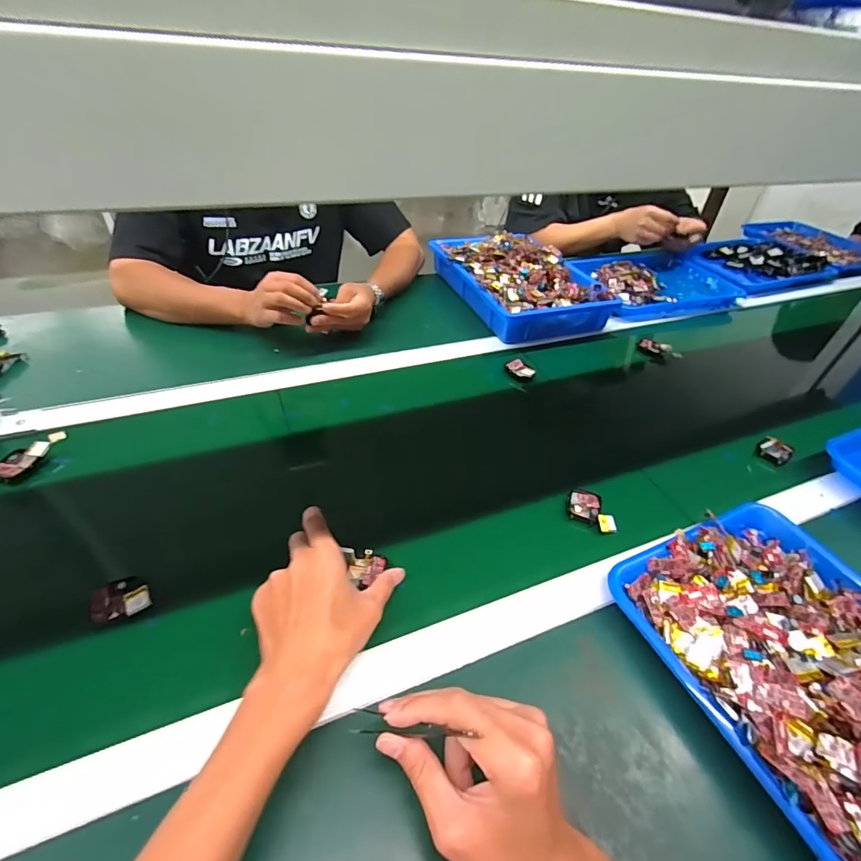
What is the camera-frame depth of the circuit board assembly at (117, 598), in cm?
40.6
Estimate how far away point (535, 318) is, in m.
0.863
